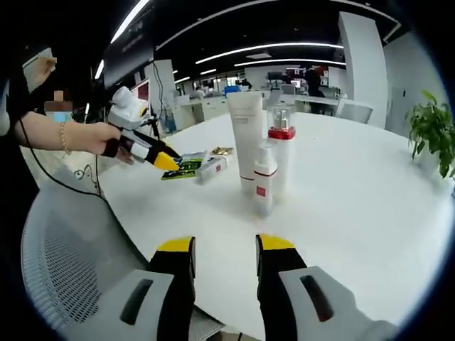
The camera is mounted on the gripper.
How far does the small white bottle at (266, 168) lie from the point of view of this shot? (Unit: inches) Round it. Roughly 8in from the viewpoint.
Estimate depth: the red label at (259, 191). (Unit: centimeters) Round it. It's 22cm away.
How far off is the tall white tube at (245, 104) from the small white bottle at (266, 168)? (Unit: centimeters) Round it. My estimate is 11cm.
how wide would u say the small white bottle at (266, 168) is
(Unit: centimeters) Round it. Looks like 3cm.
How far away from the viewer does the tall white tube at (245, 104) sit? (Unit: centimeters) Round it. The depth is 22cm.
